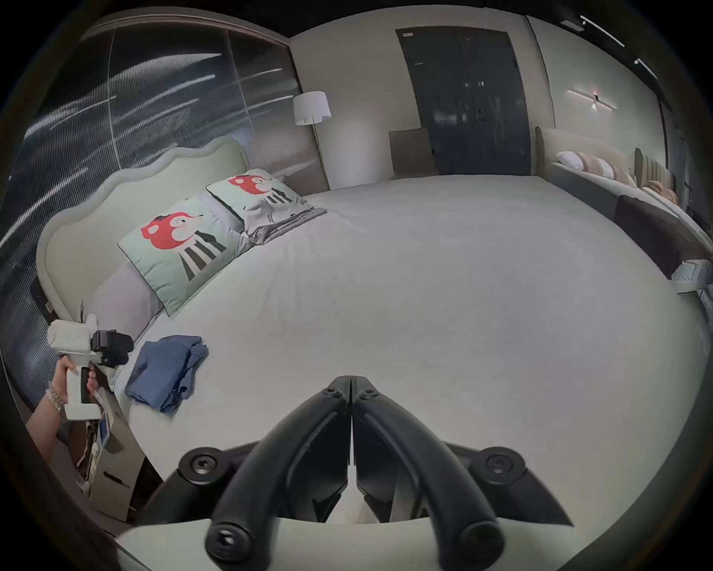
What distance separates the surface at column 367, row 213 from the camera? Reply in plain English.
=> Approximately 72 cm.
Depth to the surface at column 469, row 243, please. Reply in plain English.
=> Close to 42 cm.
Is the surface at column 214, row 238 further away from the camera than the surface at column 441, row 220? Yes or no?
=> yes
